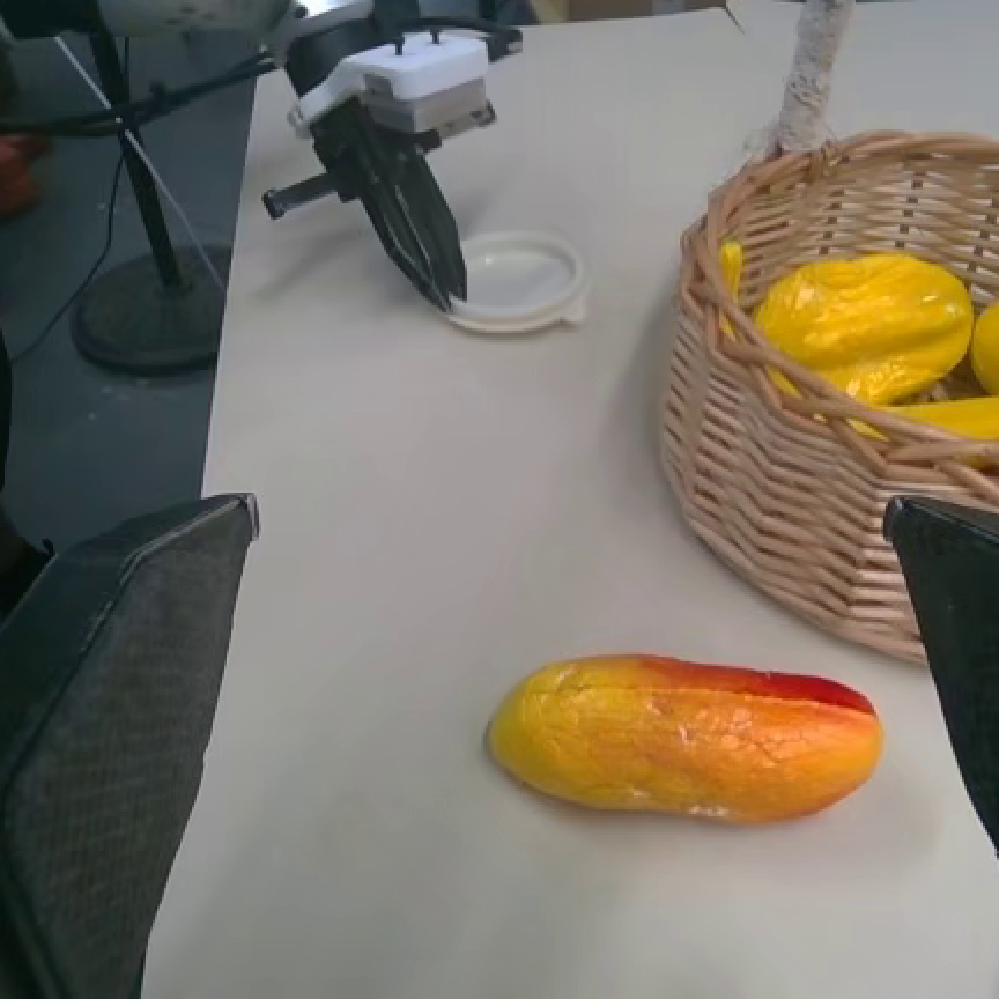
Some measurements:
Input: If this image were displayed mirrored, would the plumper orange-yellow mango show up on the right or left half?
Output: left
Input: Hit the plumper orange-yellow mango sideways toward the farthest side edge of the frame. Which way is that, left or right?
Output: left
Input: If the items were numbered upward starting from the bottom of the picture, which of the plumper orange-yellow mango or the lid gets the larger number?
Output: the lid
